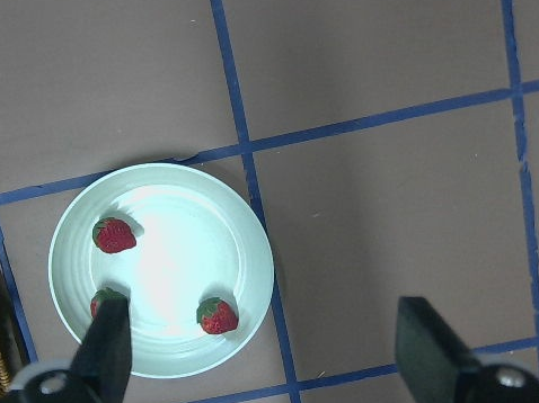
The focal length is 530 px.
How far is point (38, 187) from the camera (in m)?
0.469
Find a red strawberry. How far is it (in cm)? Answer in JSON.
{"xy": [218, 319], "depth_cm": 46.1}
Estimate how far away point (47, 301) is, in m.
0.490
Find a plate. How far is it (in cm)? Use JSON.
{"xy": [202, 243], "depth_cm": 47.3}
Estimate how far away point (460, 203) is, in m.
0.470
